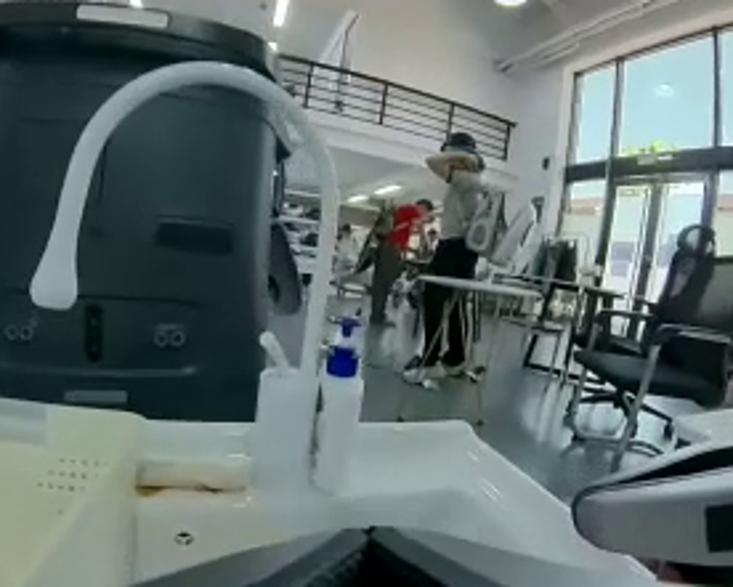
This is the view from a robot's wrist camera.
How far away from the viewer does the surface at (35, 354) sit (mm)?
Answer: approximately 495 mm
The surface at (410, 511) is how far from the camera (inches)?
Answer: approximately 14.6 in
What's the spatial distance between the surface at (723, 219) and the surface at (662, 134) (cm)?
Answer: approximately 137.4 cm
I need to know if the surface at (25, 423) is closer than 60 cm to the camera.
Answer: yes
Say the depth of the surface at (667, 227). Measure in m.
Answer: approximately 4.329 m
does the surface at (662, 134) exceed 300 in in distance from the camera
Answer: no
